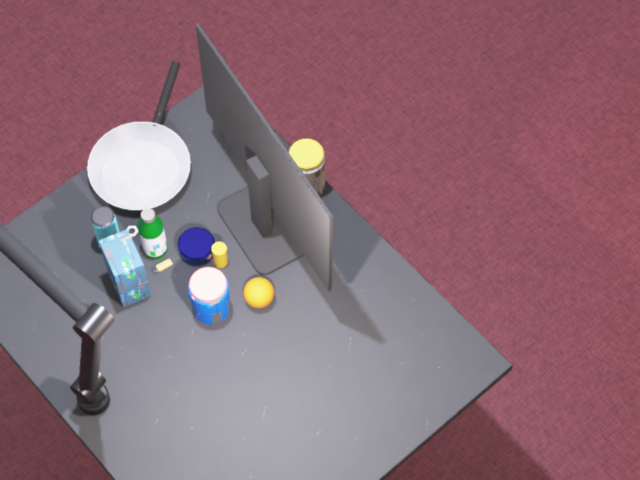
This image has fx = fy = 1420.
[INFO] depth reading for the bottle at 152,235: 3.1 metres.
[INFO] the spot at pixel 366,477 camera depth: 3.0 metres.
[INFO] the cylinder at 219,255 distance from viewpoint: 3.2 metres.
[INFO] the spot at pixel 101,312 vs the spot at pixel 145,178 nearer camera: The spot at pixel 101,312.
[INFO] 3D distance between the cylinder at 219,255 and the spot at pixel 17,325: 0.5 metres.
